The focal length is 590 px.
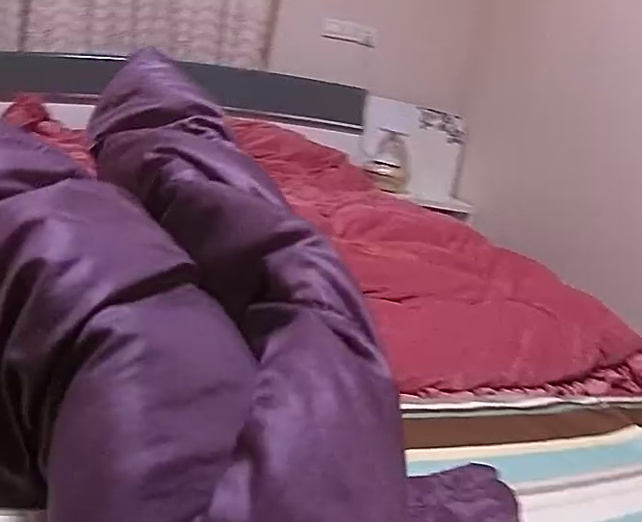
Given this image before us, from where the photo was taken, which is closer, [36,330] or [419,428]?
[36,330]

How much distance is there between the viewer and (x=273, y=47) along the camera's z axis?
2.41 m

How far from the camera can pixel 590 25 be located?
1.88 metres

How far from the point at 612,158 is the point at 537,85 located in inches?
21.24

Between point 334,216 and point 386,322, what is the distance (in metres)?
0.46

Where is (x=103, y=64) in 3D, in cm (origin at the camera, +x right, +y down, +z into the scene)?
(-83.4, -80.4, 214.3)

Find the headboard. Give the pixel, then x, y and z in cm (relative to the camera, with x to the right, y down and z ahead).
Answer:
[295, 89], at (-9.7, -73.1, 243.4)

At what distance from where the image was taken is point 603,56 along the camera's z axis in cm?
183.0

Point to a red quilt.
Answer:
(487,281)

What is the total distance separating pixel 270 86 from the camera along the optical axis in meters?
2.40

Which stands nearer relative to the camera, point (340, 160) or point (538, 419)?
point (538, 419)

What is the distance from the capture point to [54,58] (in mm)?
2069

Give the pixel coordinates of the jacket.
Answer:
(160,368)

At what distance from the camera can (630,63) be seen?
1699 mm

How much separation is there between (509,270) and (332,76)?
1599 millimetres

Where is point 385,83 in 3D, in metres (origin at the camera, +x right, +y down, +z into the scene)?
(0.306, -0.815, 2.615)

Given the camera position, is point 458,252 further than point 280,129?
No

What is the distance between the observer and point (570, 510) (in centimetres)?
45.6

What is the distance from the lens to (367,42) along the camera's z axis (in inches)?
99.91

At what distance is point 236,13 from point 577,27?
53.28 inches
